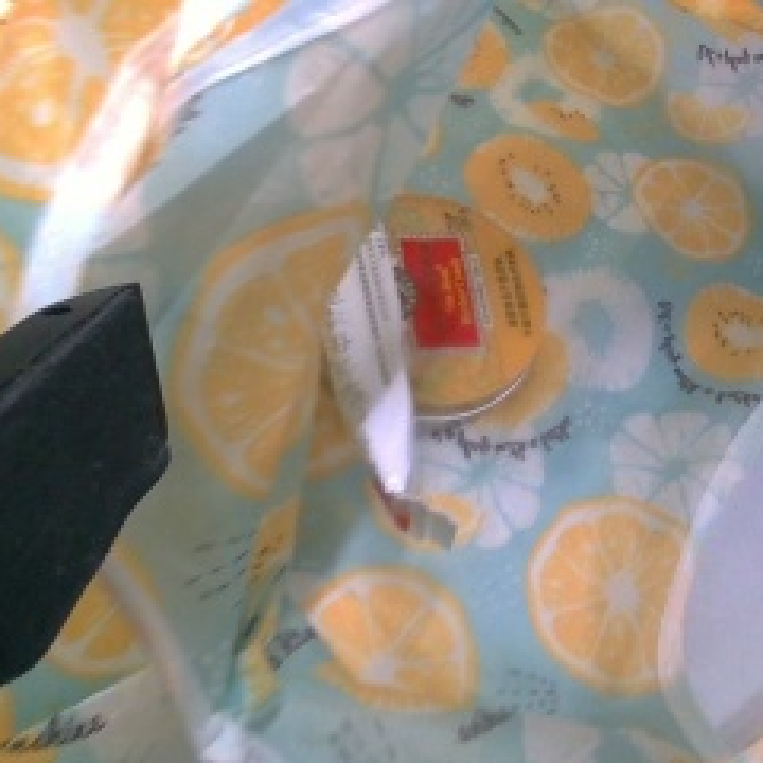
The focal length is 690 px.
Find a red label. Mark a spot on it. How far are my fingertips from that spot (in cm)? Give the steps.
Where the fingertips would meet: at (462, 351), depth ~ 10.8 cm
Red label: at (459, 309), depth ~ 19.6 cm
Ahead = object depth - fingertip depth = 19.6 - 10.8 = 8.8 cm
Right of the fingertips ~ 0.3 cm
Down from the fingertips ~ -1.6 cm
Straight-line distance = sqrt(ahead**2 + right**2 + down**2) = sqrt(8.8**2 + 0.3**2 + (-1.6)**2) = 8.9 cm
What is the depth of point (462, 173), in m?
0.248
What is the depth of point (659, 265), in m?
0.247
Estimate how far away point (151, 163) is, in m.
0.091
